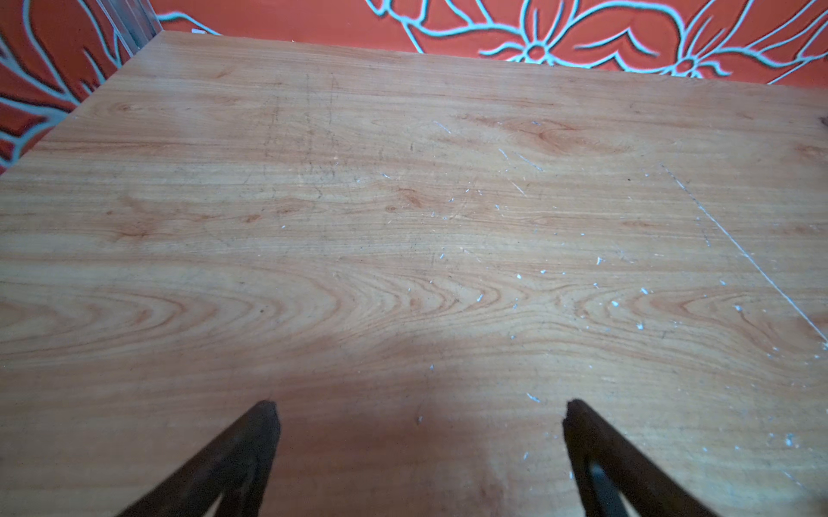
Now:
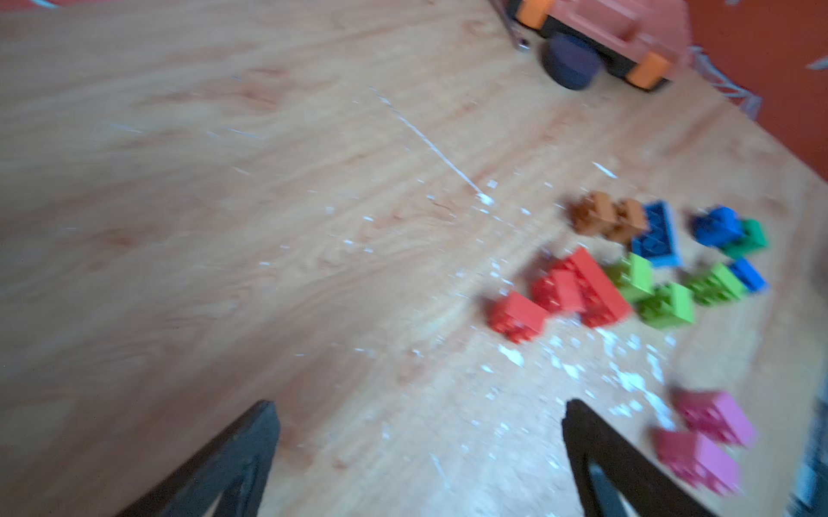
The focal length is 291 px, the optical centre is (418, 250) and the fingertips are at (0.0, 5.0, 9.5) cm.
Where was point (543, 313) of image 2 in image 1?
out of view
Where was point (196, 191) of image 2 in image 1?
[479, 189]
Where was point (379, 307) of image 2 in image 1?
[644, 403]
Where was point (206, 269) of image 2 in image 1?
[466, 254]
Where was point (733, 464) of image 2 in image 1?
out of view
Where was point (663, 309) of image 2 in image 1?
out of view
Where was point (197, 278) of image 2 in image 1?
[457, 257]
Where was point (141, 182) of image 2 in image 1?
[442, 166]
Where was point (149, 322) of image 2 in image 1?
[409, 273]
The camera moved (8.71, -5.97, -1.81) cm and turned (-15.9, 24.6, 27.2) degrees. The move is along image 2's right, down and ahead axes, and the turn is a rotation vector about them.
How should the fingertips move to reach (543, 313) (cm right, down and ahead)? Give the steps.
Match in image 1: out of view, so can't triangulate
Estimated depth ~ 22.0 cm
Right of the camera ~ 9.5 cm
Down from the camera ~ 4.5 cm
From the fingertips = (right, down, depth) - fingertips = (9.5, 4.5, 22.0) - (0.0, 5.0, 9.5) = (9.5, -0.5, 12.5) cm
If I closed now, would that point be between the fingertips? no
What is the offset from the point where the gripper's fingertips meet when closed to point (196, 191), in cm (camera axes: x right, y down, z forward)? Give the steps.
Match in image 1: (479, 189)
Lens distortion: small
Without the rotation = (479, 189) rotated by (15.9, -24.6, -27.2) degrees = (294, 103)
Disparity in x = 294 - 196 = 98 px
Pixels from centre = 294 - 418 = -124 px
Depth = (focal length * move right - pixels from centre * move ahead) / disparity = (291 * 8.71 - (-124) * (-1.81)) / 98 = (2534.61 - 224.44) / 98 = 2310.17 / 98 = 23.6 cm
Right of the camera ~ -18.1 cm
Down from the camera ~ -4.5 cm
From the fingertips = (right, down, depth) - fingertips = (-18.1, -4.5, 23.6) - (0.0, 5.0, 9.5) = (-18.1, -9.5, 14.1) cm
If I closed now, would that point be between the fingertips? no
